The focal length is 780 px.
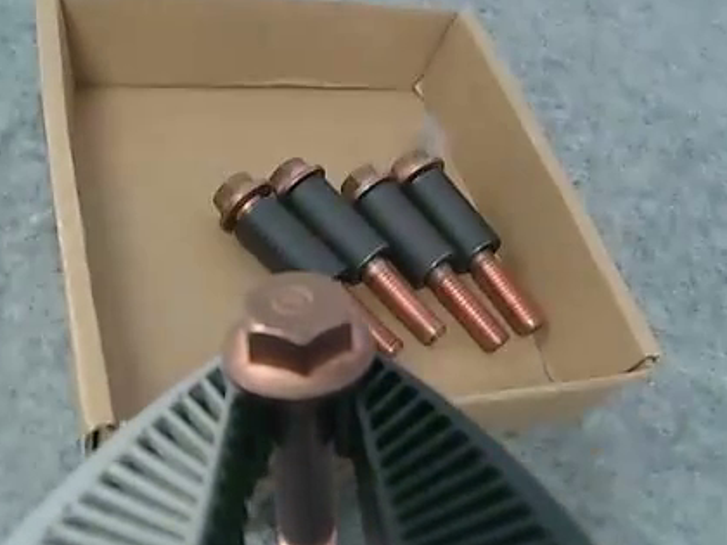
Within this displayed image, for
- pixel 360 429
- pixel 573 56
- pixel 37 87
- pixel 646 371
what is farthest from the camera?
pixel 573 56

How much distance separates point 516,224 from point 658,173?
11.0 centimetres

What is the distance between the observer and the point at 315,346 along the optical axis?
0.351 feet

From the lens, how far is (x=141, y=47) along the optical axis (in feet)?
0.904

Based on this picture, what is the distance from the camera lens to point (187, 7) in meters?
0.270

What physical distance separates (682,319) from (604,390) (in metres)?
0.090

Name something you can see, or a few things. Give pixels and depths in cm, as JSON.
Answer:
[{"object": "copper bolt", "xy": [305, 345], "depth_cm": 10.5}, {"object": "cardboard box", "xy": [71, 225], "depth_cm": 19.2}]

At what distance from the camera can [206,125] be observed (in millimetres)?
285

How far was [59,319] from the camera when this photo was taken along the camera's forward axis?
0.735 feet

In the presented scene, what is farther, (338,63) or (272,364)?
(338,63)

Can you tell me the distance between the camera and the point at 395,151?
30.5cm

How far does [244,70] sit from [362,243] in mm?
93

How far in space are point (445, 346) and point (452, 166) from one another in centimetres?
8.5

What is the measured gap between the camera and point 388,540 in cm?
8.9

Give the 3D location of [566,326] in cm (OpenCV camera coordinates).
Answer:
(6.7, 1.8, 25.5)

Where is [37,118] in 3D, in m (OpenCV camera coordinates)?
(-0.112, -0.053, 0.269)

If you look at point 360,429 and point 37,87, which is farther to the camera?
point 37,87

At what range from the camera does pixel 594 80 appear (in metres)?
0.383
